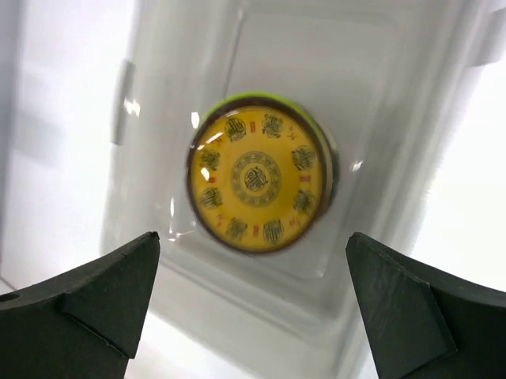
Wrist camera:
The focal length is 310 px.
Question: Closer to the TCP: the amber patterned plate at (254, 179) or the plastic bin at (261, 47)? Reply in plain English.
Answer: The fingertips lie closer to one of the amber patterned plate at (254, 179) and the plastic bin at (261, 47): the amber patterned plate.

